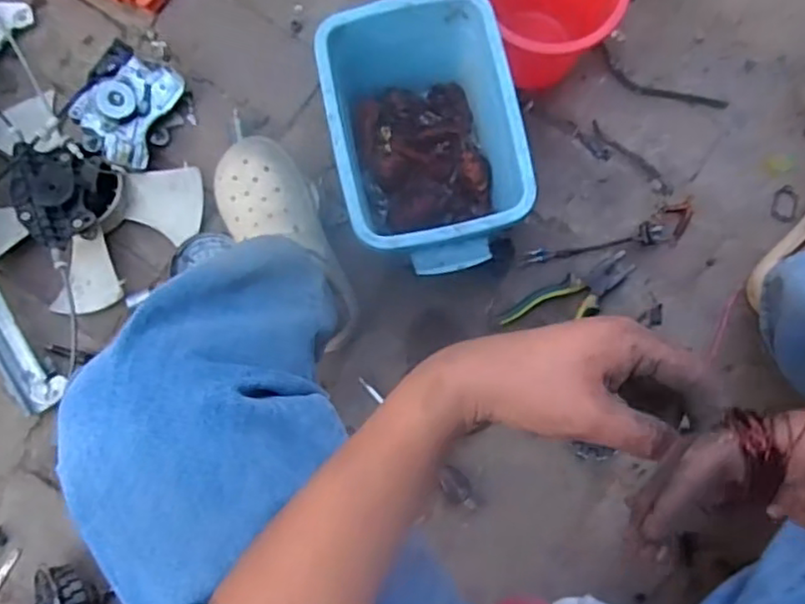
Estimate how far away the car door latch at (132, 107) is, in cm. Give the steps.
Endpoints: (166, 62), (113, 166)
Actual size ≈ 14.5 cm
Size in pixels = √((166 − 113)² + (166 − 62)²) = 117 px
Focal length ≈ 640 px
Depth = focal length × actual size ÷ size in pixels = 640 × 14.5 ÷ 117 = 79.3 cm
